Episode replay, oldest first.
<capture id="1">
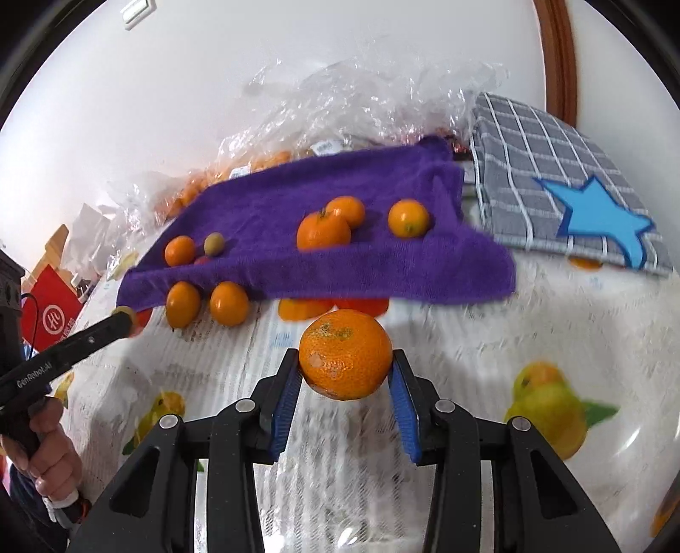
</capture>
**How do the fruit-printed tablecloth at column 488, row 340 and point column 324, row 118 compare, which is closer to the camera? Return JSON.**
{"value": "fruit-printed tablecloth at column 488, row 340"}

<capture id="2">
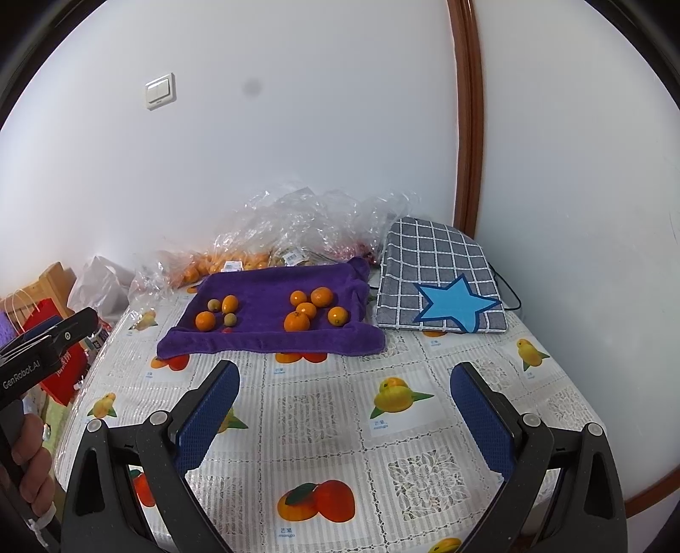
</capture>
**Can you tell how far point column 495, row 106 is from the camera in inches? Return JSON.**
{"value_in": 17.9}

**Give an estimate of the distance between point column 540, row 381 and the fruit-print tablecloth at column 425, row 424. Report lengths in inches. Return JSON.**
{"value_in": 8.0}

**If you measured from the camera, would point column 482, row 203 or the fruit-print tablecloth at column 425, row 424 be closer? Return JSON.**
{"value": "fruit-print tablecloth at column 425, row 424"}

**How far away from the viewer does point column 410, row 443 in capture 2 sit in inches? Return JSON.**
{"value_in": 10.4}

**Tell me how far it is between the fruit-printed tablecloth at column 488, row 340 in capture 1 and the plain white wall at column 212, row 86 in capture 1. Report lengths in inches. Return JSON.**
{"value_in": 23.0}

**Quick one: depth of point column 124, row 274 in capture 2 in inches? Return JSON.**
{"value_in": 26.1}

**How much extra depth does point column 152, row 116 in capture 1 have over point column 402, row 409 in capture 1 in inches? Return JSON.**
{"value_in": 11.1}

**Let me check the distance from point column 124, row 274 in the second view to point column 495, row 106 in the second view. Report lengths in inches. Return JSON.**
{"value_in": 48.0}

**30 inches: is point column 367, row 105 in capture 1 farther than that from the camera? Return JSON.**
{"value": false}

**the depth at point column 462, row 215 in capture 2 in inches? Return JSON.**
{"value_in": 27.5}

